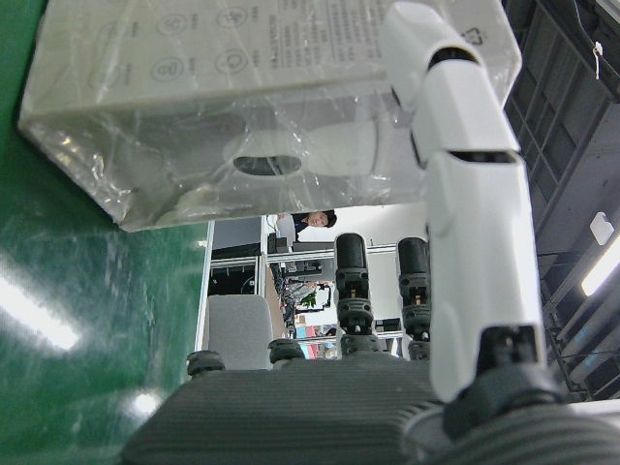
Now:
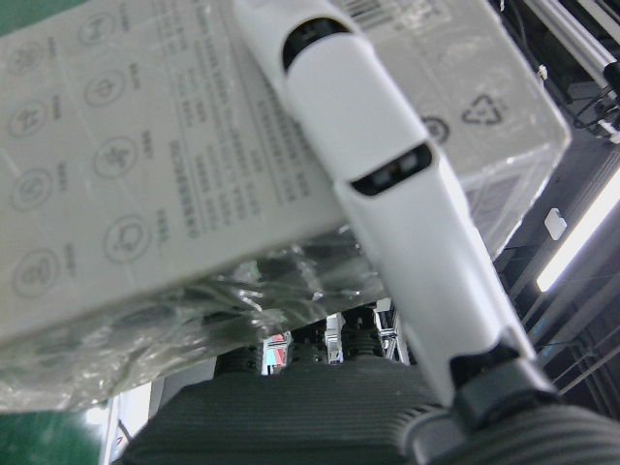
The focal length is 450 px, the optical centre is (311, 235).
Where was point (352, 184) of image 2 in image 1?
moved
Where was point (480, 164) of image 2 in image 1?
out of view
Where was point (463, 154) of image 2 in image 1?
out of view
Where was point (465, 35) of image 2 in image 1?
out of view
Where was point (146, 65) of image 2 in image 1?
out of view
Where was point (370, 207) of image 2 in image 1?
moved
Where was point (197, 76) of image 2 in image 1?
out of view
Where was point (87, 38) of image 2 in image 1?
out of view
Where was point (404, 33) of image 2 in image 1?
out of view
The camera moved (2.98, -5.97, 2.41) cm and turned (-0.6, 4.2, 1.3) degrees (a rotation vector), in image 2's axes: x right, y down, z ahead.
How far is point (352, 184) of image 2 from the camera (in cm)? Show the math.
Same point in image 1: it moved, so can't triangulate
Depth ≈ 10.0 cm
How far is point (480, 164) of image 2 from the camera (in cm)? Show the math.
Same point in image 1: out of view, so can't triangulate
Depth ≈ 10.9 cm
